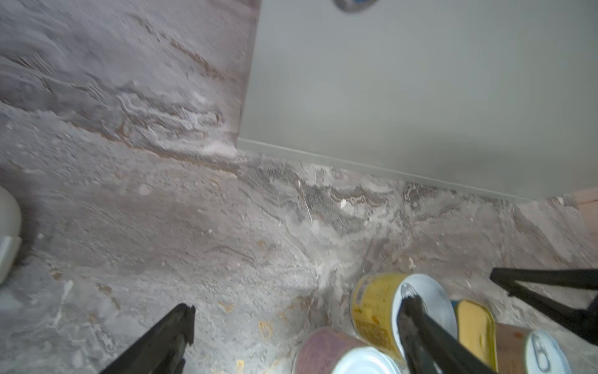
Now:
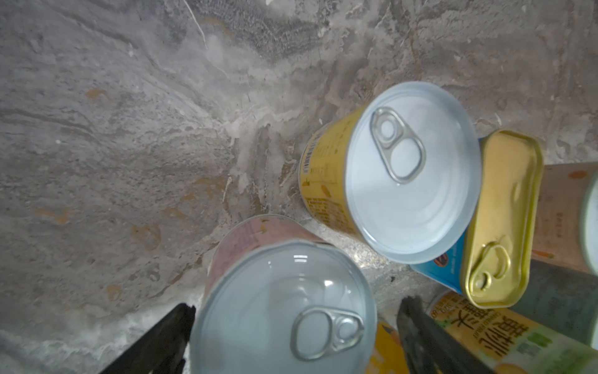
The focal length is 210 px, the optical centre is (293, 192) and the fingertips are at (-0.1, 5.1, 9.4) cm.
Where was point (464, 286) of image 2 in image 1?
out of view
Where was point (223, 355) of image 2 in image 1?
out of view
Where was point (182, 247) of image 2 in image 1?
[282, 340]
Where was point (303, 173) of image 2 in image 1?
[356, 303]
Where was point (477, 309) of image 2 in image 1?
out of view
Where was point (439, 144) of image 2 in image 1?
[434, 306]
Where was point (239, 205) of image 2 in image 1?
[316, 317]
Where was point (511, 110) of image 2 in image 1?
[476, 279]
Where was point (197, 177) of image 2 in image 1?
[297, 295]
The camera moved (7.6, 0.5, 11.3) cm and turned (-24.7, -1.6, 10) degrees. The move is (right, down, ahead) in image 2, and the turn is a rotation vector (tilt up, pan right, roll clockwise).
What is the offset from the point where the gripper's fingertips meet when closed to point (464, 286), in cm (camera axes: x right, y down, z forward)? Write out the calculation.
In image 1: out of view, so can't triangulate
Depth ≈ 12.2 cm
Right of the camera ≈ 10.0 cm
Down from the camera ≈ 5.1 cm
Offset = (right, down, depth) − fingertips = (10.0, 5.1, 12.2) − (-0.1, 5.1, 9.4) = (10.1, 0.0, 2.8) cm
Is that point where the fingertips would close? no
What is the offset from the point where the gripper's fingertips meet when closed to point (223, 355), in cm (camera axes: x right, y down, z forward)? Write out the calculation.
In image 1: out of view, so can't triangulate
Depth ≈ 7.6 cm
Right of the camera ≈ -2.5 cm
Down from the camera ≈ 5.5 cm
Offset = (right, down, depth) − fingertips = (-2.5, 5.5, 7.6) − (-0.1, 5.1, 9.4) = (-2.4, 0.4, -1.8) cm
Is that point where the fingertips would close? maybe
